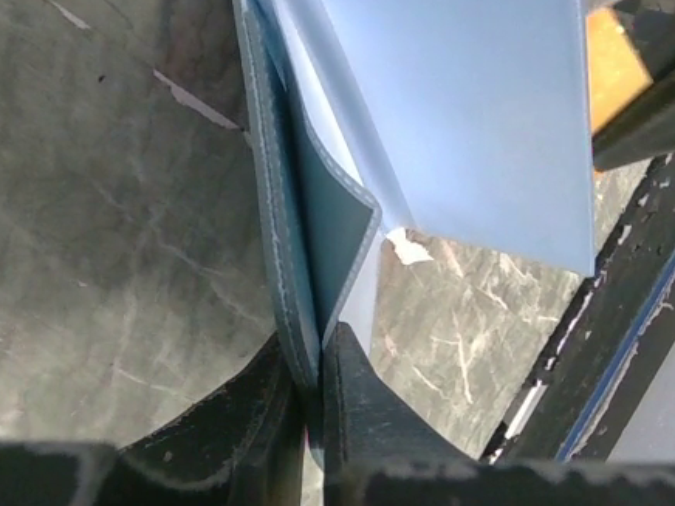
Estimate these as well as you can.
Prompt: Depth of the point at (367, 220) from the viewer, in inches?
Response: Maybe 4.6 inches.

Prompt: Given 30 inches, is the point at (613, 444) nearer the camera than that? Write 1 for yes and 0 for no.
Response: 1

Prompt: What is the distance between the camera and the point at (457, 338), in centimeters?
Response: Estimated at 25.4 centimeters.

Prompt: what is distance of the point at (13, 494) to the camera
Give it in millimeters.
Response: Around 32 millimeters.

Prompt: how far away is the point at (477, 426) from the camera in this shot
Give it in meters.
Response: Maybe 0.287 meters.

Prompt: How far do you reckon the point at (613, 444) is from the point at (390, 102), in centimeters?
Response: My estimate is 31.8 centimeters.

